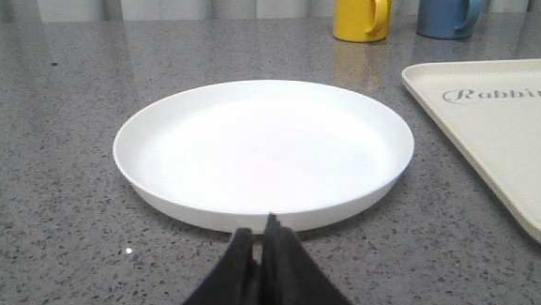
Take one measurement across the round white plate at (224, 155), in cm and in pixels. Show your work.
Physical span ≈ 17.0 cm
Edge pixels: (116, 162), (413, 151)
Apparent span = sqrt((413 - 116)^2 + (162 - 151)^2) = 297 px
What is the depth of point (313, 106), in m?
0.362
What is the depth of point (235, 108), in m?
0.369
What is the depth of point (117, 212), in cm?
25.3
